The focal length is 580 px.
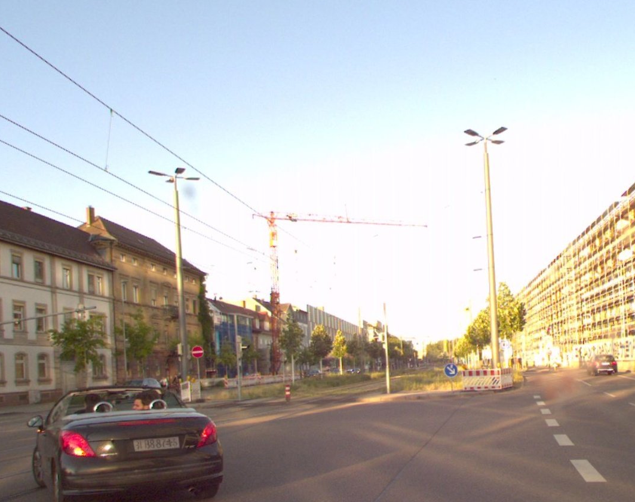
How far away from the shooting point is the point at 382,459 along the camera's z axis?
28.5 ft

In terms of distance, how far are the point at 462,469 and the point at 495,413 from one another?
8.49m

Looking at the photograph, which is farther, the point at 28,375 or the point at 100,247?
the point at 100,247

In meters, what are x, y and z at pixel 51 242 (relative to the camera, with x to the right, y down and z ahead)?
(-21.54, -0.14, 54.13)

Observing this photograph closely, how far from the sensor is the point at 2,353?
4533 cm

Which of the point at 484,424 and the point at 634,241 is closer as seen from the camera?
the point at 484,424

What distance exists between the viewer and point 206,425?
641 centimetres

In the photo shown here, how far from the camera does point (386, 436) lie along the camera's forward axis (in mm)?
11595

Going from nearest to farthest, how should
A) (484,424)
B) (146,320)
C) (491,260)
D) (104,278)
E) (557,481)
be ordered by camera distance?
1. (557,481)
2. (484,424)
3. (491,260)
4. (104,278)
5. (146,320)

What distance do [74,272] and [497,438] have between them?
167 ft

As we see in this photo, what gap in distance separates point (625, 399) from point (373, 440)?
11.5 metres

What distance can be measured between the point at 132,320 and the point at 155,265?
26.7ft

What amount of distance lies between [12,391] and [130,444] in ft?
147

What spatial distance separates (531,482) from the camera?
636 centimetres

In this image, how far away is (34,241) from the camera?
51277mm

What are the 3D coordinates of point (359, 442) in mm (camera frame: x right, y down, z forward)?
(836, 3637, 10803)

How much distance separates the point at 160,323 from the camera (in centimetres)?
6853

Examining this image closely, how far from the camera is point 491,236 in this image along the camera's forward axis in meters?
27.7

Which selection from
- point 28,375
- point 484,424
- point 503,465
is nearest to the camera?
point 503,465

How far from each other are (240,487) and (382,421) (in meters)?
8.04

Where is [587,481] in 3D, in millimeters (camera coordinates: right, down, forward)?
(3205, 2663, 6102)

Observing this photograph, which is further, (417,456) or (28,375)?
(28,375)

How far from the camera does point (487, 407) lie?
17.2 m
